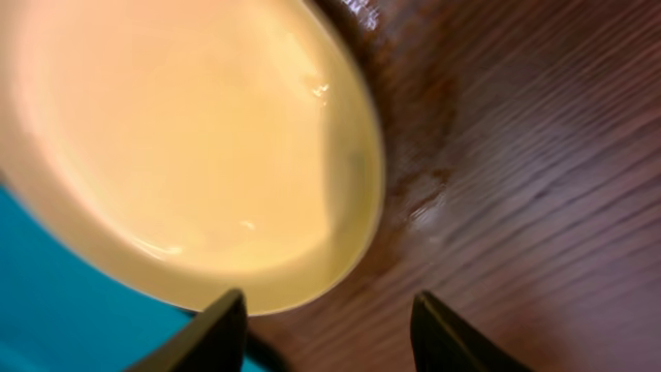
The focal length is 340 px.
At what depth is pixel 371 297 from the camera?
19.5 cm

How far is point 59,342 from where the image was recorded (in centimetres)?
29.2

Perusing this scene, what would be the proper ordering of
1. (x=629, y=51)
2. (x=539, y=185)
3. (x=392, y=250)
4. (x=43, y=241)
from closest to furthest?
(x=629, y=51), (x=539, y=185), (x=392, y=250), (x=43, y=241)

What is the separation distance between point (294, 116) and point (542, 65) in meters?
0.096

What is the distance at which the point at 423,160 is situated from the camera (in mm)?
147

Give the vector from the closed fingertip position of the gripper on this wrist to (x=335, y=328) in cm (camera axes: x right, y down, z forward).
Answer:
(0.5, 5.7, 12.0)

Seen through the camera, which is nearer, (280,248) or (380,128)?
(380,128)

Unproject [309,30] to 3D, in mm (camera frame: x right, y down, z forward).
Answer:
(-7, -56, 122)

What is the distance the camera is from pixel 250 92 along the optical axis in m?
0.139

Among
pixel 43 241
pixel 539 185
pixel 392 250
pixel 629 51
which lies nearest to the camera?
pixel 629 51

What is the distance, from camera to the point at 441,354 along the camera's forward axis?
0.073 m

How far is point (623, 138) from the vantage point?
12.8cm

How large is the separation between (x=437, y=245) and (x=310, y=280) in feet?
0.225

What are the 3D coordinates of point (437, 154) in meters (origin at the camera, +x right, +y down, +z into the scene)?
(0.047, -0.013, 0.145)

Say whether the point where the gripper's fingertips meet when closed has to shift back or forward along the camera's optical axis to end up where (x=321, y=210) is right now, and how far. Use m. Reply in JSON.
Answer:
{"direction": "forward", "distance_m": 0.072}

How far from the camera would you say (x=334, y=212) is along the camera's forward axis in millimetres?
166

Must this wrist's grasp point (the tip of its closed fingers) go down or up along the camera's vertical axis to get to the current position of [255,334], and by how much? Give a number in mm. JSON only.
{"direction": "down", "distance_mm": 70}

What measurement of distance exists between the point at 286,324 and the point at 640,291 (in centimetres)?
19.3

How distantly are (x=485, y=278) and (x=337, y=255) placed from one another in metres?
0.078

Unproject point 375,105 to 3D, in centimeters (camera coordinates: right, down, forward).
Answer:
(2.0, -3.3, 13.9)

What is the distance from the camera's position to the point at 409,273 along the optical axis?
181 mm

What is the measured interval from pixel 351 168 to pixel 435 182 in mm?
38

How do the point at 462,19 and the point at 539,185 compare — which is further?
the point at 539,185

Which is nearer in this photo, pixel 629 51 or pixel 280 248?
pixel 629 51

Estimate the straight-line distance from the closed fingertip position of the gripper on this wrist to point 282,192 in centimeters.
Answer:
8.0

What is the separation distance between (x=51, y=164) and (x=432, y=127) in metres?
0.184

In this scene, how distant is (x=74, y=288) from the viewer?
0.805 feet
